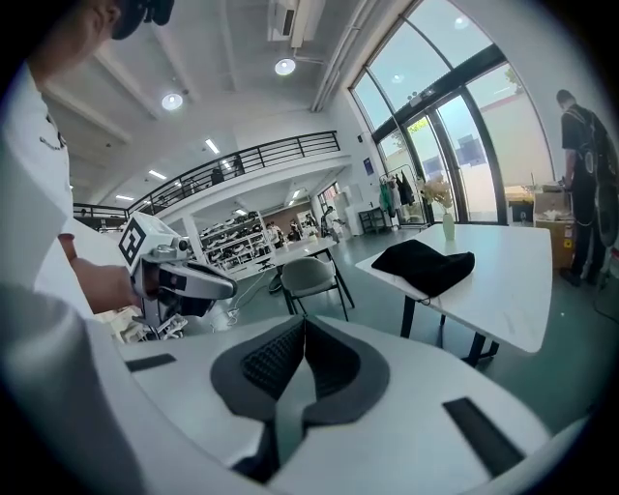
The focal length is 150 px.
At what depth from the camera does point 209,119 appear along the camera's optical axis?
3254 millimetres

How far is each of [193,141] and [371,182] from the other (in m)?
5.945

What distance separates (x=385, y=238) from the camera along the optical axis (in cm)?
336.2

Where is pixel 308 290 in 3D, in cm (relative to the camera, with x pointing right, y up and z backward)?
(0.8, -43.0, -126.3)

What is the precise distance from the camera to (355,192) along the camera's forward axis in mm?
4498

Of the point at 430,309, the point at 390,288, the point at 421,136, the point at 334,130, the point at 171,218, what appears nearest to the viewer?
the point at 430,309

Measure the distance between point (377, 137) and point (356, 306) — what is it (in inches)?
162.37

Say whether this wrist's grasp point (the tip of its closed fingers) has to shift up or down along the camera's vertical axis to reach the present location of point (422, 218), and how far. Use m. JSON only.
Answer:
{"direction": "up", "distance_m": 0.635}

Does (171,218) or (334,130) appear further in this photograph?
(334,130)

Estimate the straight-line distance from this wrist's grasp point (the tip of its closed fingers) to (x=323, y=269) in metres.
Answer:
1.050

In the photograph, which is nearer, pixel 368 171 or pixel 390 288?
pixel 390 288

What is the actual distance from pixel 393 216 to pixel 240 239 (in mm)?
4192

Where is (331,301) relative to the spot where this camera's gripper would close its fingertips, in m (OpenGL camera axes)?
(0.313, -0.696, -1.663)

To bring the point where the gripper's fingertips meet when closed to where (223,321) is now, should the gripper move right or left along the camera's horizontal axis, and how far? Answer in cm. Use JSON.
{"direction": "left", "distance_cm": 130.8}

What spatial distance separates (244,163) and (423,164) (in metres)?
4.647

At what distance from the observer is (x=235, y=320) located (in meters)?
1.922

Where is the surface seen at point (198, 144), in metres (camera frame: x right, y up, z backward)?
(-3.668, 3.314, -3.720)

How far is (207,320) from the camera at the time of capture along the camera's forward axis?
81.71 inches

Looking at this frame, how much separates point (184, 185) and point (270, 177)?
2758 mm

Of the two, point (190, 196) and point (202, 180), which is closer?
point (190, 196)

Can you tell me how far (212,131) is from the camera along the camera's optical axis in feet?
11.720

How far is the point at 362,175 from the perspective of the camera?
4.048 metres

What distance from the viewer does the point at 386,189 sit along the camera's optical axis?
327.3 cm

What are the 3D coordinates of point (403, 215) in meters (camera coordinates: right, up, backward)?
(2.610, 0.734, -3.501)

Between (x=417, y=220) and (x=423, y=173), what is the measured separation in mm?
1162

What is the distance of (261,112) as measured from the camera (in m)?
3.735

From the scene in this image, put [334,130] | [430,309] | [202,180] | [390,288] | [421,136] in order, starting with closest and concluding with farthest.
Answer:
[430,309], [390,288], [421,136], [202,180], [334,130]
